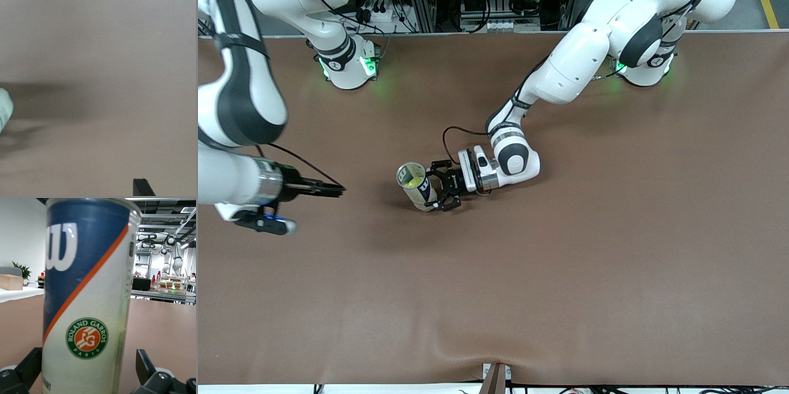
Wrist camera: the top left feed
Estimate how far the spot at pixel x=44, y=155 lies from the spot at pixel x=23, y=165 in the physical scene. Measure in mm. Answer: 54 mm
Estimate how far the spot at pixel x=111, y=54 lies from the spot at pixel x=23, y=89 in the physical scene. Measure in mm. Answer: 163 mm
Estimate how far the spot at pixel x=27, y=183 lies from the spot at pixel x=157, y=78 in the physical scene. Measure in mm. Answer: 345 mm
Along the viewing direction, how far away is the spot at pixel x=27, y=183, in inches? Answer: 21.7 in
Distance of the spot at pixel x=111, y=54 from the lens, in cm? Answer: 41.9 cm
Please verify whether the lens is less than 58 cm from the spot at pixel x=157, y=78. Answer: yes
